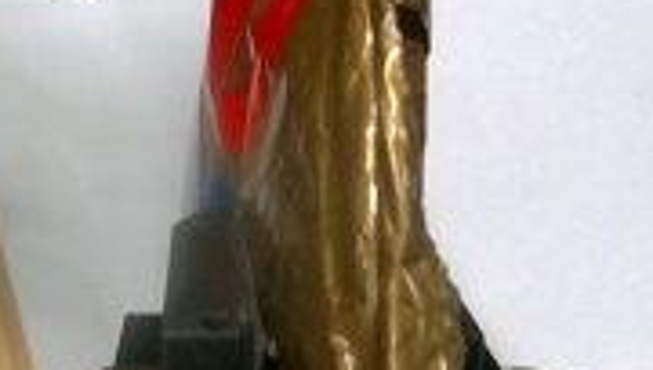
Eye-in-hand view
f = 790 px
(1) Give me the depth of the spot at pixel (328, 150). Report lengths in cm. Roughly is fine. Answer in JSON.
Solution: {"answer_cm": 8}
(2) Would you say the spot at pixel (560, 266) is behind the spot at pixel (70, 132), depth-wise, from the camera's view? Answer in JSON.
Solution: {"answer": false}
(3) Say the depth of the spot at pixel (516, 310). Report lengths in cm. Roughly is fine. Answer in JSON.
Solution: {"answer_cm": 33}
